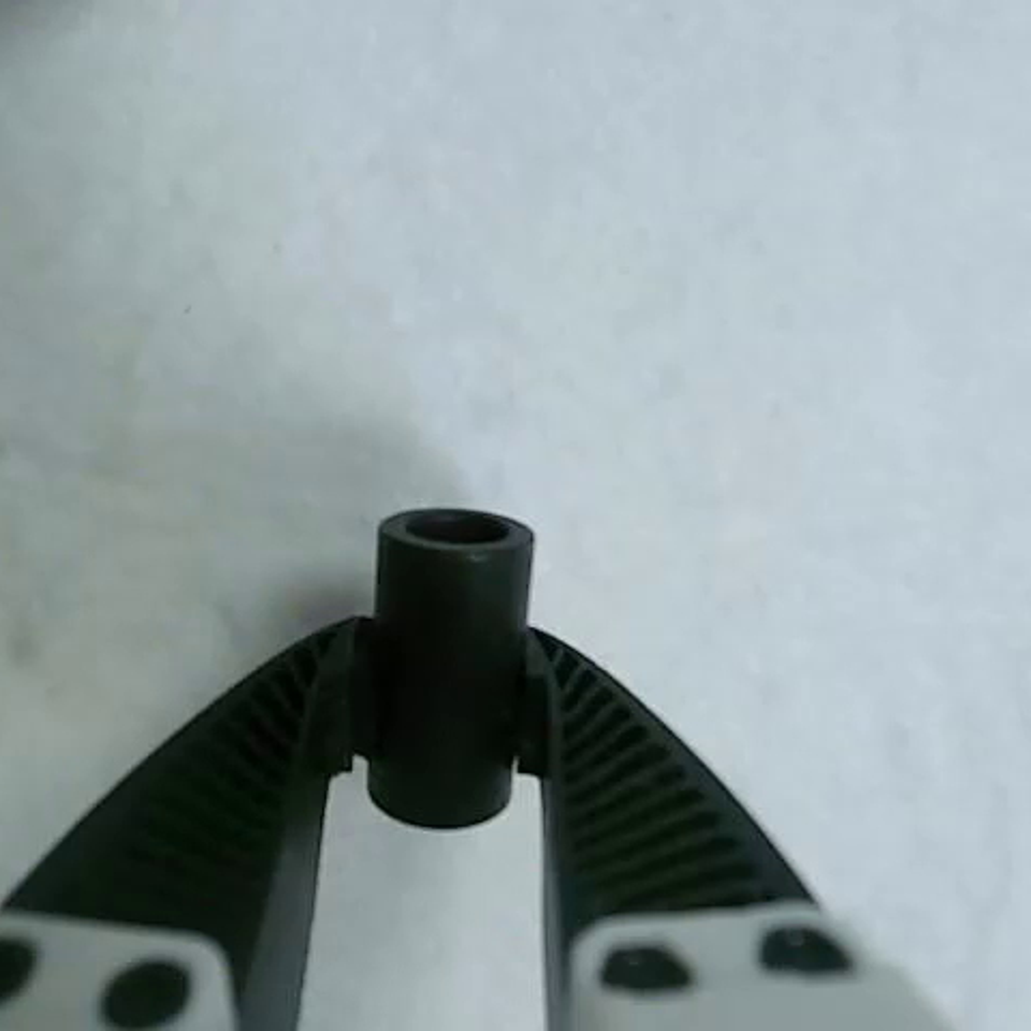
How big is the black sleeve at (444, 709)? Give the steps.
Actual span ~ 4.1 cm
Edges: (436, 828), (459, 509)
Span in pixels = sqrt((459 - 436)**2 + (828 - 509)**2) = 320 px
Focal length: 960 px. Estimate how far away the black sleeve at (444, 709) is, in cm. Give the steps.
Depth = focal length * actual span / span in pixels = 960 * 4.1 / 320 = 12.3 cm
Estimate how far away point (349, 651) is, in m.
0.122
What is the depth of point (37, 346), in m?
0.144
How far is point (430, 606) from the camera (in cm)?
11.7
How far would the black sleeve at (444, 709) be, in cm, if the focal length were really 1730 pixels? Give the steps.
Depth = focal length * actual span / span in pixels = 1730 * 4.1 / 320 = 22.2 cm
